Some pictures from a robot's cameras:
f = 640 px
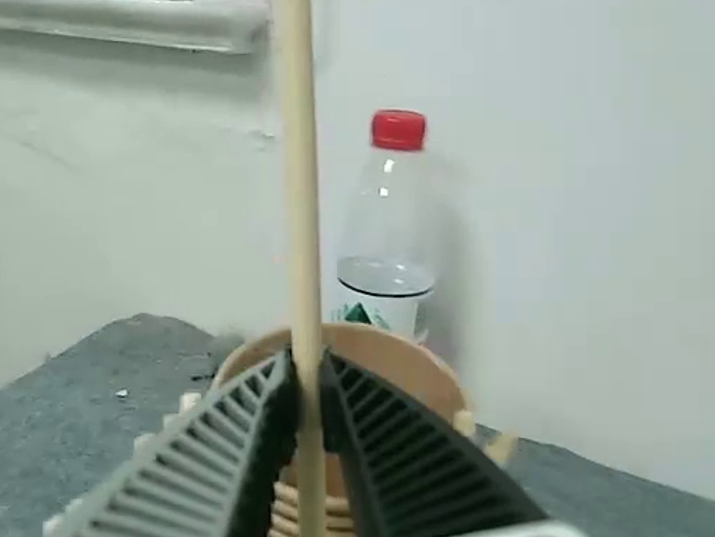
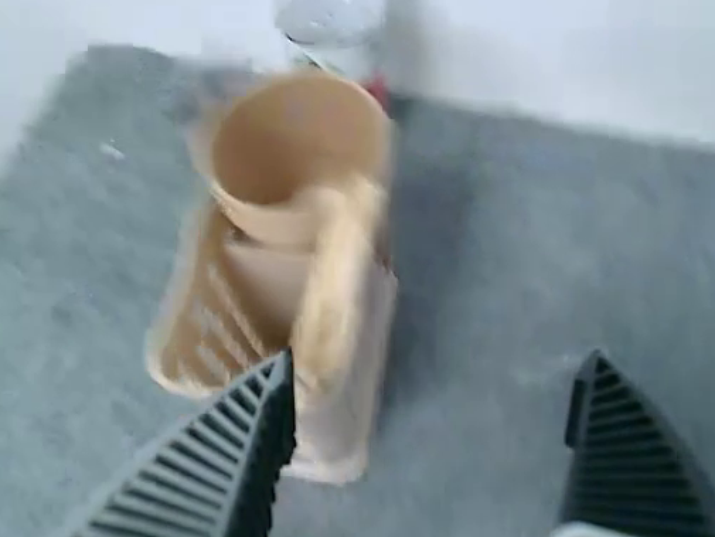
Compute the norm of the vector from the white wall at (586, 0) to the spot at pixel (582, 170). 10.2 centimetres
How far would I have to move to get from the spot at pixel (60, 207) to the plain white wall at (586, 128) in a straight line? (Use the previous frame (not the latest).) 41.5 centimetres
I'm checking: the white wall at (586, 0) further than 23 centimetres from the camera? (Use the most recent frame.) yes
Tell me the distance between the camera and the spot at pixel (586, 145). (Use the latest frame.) 41.5 centimetres
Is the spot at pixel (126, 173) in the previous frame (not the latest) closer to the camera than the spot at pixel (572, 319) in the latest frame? no
